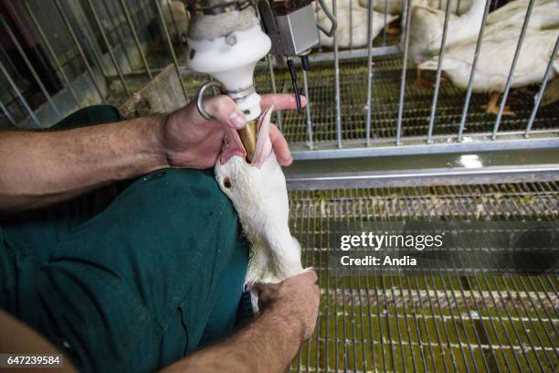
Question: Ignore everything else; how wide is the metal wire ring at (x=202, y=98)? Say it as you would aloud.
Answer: four centimetres

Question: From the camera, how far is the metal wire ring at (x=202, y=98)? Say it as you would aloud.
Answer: fifty-two centimetres

